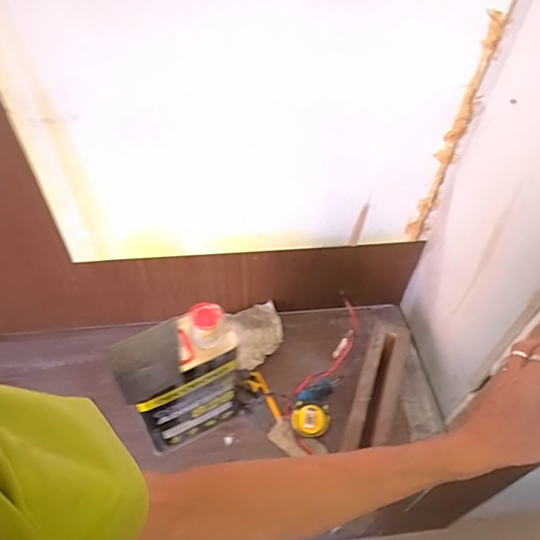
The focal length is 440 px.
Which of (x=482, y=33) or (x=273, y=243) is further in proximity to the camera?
(x=273, y=243)

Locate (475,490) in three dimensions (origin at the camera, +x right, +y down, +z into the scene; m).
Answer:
(0.552, 0.593, 1.194)

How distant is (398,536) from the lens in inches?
49.17

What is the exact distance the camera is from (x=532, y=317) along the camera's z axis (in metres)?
0.573

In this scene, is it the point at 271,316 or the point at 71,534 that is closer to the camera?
the point at 71,534

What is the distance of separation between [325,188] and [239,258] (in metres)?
0.211

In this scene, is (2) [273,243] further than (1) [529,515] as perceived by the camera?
No

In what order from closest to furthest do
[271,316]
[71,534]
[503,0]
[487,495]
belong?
[71,534]
[503,0]
[271,316]
[487,495]

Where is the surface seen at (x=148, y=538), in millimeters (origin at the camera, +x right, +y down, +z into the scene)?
(-83, 184, 306)

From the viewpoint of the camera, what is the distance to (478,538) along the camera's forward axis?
1.280m

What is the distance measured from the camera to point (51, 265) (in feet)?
2.695

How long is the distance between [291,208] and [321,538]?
97.5 cm

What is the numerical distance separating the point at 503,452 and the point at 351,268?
535 mm

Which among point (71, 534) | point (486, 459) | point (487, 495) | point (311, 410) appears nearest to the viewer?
point (71, 534)

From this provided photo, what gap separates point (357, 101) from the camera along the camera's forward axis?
0.618 meters

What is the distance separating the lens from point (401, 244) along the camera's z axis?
0.857 metres

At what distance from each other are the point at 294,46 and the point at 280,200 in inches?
11.00

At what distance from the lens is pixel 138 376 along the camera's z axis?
599 millimetres

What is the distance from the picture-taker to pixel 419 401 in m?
0.853

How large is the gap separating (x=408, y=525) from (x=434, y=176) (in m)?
1.017

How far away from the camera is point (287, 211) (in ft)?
2.527

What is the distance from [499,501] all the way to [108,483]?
1263 millimetres

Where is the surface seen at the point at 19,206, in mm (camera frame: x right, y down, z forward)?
(-412, -104, 732)
